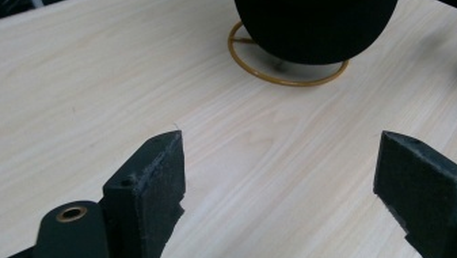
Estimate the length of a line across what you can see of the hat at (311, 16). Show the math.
True size ~ 15.1 cm
Edge pixels: (240, 16), (389, 16)
Size in the image = 389 - 240 = 149 px
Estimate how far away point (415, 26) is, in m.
0.458
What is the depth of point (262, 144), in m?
0.285
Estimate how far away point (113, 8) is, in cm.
41.4
